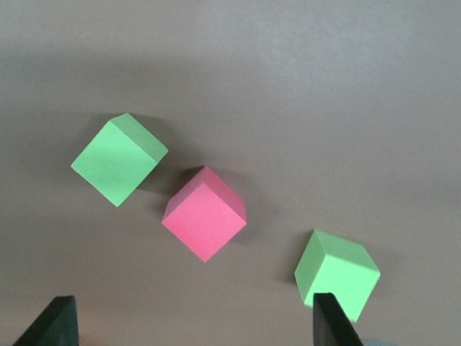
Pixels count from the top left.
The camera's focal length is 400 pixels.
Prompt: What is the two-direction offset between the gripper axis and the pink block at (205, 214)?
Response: left 0.4 cm, then down 2.4 cm

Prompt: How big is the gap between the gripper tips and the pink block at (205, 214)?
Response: 21.9 cm

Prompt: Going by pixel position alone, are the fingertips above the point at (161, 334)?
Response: yes

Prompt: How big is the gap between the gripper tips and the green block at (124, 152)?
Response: 22.8 cm

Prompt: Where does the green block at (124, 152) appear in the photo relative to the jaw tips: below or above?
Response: above

